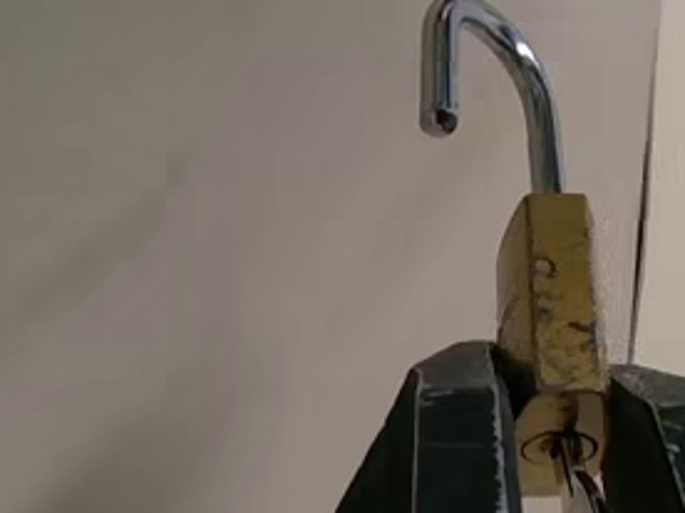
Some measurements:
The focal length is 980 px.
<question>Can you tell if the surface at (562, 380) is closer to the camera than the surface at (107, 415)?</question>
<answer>Yes.</answer>
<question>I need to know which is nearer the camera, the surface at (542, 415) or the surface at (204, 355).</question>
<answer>The surface at (542, 415).</answer>
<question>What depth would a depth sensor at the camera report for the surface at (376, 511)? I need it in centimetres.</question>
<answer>Approx. 6.9 centimetres.</answer>
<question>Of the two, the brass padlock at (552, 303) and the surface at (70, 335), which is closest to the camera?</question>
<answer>The brass padlock at (552, 303).</answer>
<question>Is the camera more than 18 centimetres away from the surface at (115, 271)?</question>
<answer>No.</answer>
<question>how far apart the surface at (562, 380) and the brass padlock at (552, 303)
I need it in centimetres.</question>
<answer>Approx. 1.0 centimetres.</answer>
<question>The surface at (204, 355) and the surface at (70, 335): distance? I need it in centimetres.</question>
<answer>Approx. 2.2 centimetres.</answer>
